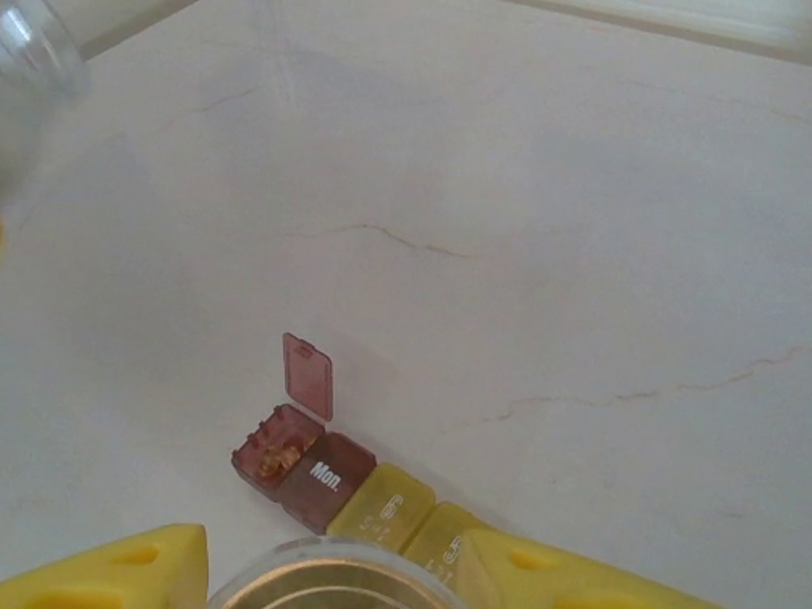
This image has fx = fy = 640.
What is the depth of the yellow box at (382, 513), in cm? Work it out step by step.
Real size ≈ 2.8 cm
Edges: (356, 492), (410, 535)
Apparent size = sqrt((410 - 356)^2 + (535 - 492)^2) = 69 px
Distance = focal length * real size / apparent size = 640 * 2.8 / 69 = 26.0 cm
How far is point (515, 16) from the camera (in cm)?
53.7
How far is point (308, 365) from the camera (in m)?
0.266
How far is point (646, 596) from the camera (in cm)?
7.0
